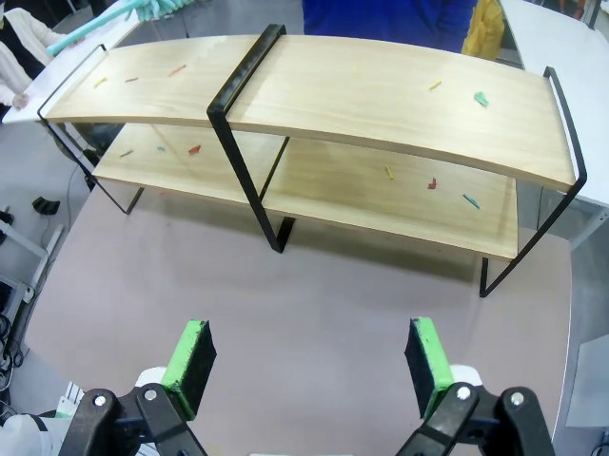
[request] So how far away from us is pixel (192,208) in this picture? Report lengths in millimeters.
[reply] The distance from the camera to pixel (192,208) is 748 mm.
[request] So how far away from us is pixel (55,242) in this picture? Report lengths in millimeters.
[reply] The distance from the camera to pixel (55,242) is 1871 mm.
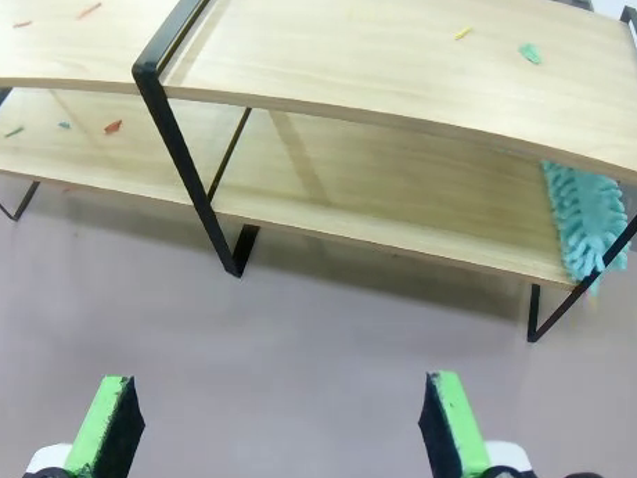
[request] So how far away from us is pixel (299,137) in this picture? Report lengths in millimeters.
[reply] The distance from the camera to pixel (299,137) is 562 mm.
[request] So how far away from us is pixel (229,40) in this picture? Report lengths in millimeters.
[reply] The distance from the camera to pixel (229,40) is 387 mm.
